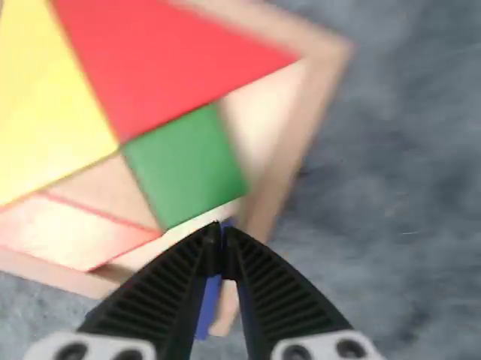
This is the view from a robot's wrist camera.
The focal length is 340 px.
Give the position of the green square in the camera frame (x right, y up, z backward), in mm.
(-20, 5, -127)
Camera-frame coordinates of the red triangle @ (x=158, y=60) (x right, y up, z backward), in mm?
(-28, 41, -121)
